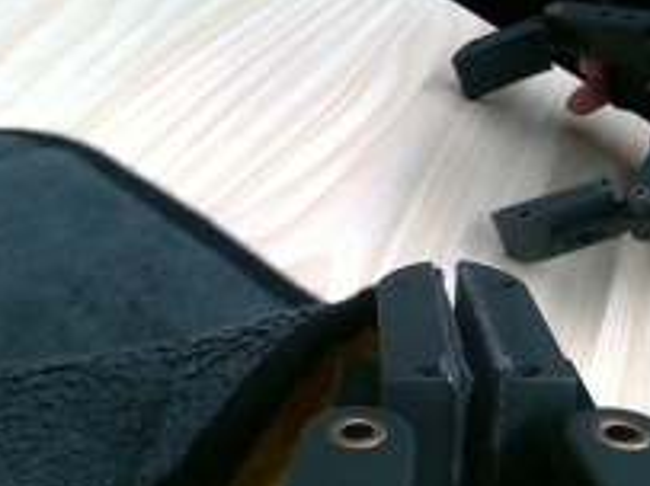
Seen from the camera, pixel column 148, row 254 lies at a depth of one hundred ninety millimetres.
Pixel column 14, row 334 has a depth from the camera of one hundred sixty-three millimetres.
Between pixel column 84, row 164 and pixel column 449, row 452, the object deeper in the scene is pixel column 84, row 164.
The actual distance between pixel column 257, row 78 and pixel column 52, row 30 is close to seventy-one millimetres.
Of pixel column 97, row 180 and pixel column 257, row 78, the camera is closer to pixel column 97, row 180.
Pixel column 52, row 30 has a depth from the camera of two hundred forty-six millimetres.
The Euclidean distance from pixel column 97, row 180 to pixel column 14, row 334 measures fifty-four millimetres.
